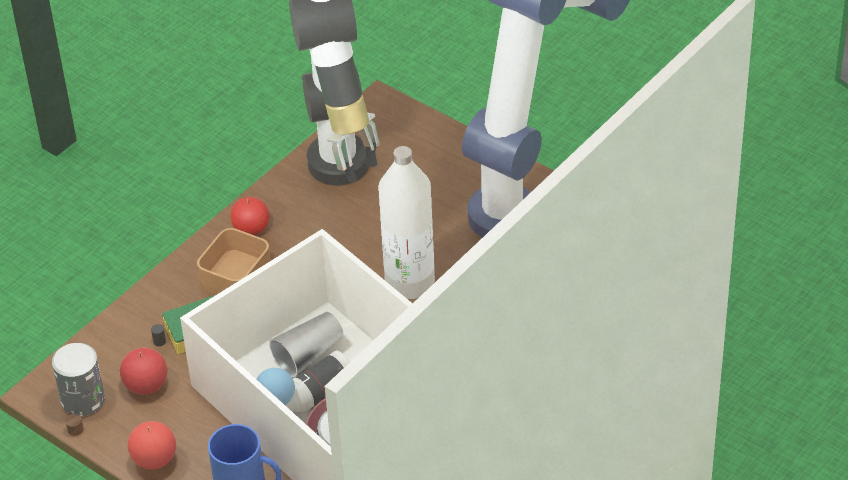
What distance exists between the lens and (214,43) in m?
5.679

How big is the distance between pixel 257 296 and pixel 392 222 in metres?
0.259

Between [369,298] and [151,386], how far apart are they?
1.287 feet

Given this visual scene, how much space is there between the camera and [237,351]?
384.2 cm

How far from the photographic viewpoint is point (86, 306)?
506.2cm

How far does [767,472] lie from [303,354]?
1301mm

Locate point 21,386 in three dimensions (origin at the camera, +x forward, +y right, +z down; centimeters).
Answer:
(383.4, -68.2, 24.8)

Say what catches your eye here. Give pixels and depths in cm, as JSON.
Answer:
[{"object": "bottle", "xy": [407, 226], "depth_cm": 381.6}]

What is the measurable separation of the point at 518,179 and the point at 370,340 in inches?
15.03

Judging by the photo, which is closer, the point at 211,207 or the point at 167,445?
the point at 167,445

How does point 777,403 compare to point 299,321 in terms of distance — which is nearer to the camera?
point 299,321

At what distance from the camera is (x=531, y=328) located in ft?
11.285

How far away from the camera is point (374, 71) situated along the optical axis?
18.319ft

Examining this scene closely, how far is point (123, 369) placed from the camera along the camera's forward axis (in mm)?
3775

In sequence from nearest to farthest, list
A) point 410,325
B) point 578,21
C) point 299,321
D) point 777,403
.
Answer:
point 410,325
point 299,321
point 777,403
point 578,21

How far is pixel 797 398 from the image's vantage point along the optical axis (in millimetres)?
4805

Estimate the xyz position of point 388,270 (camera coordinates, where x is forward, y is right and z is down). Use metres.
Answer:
(3.917, -0.061, 0.053)

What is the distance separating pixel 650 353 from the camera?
388.2cm
